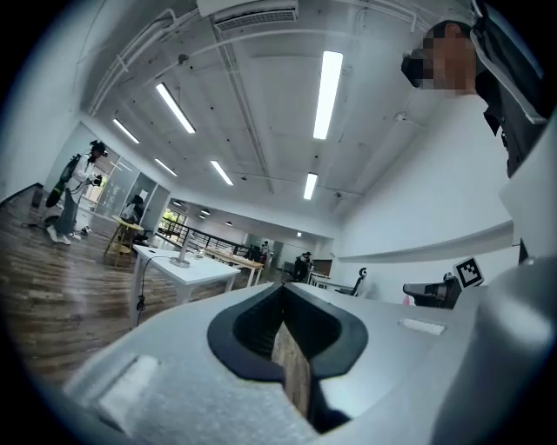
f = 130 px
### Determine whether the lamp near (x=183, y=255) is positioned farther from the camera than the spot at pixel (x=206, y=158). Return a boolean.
false

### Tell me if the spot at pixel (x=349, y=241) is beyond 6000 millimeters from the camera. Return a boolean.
false

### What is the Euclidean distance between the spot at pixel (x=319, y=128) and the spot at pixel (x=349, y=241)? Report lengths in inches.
117.8 inches

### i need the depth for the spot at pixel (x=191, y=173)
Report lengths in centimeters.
585.1 centimeters

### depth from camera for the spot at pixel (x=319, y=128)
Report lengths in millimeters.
1573 millimeters

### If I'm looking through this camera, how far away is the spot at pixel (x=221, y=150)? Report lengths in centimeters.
377.9 centimeters

